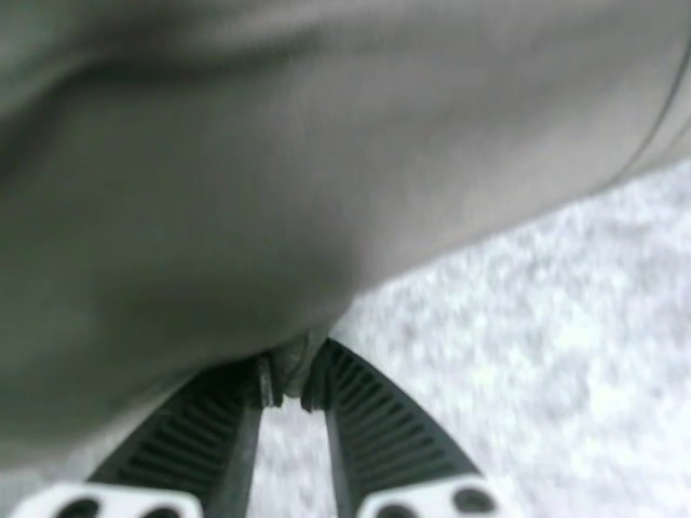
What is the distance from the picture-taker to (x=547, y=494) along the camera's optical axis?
0.122 m

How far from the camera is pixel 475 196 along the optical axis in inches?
4.43

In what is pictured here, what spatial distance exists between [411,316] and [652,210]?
0.199 ft

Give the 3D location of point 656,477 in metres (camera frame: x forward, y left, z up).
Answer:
(0.120, -0.075, -0.054)

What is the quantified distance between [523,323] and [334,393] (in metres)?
0.049

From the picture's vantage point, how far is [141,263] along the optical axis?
0.116 metres

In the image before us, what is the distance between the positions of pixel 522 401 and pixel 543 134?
0.064 m

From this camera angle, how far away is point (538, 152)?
11.1cm

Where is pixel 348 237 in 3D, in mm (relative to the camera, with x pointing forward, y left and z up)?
(114, 1, 5)

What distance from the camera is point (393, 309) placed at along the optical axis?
11.8cm

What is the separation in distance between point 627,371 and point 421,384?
0.050m

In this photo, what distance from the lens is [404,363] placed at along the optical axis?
4.73 inches

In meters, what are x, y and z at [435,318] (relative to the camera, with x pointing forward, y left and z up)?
(0.119, -0.020, -0.015)

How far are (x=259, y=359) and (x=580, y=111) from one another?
0.093m

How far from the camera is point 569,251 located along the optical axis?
0.382 ft

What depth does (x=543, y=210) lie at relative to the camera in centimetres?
11.2

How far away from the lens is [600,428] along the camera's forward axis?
0.120m

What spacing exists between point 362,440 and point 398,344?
0.105ft
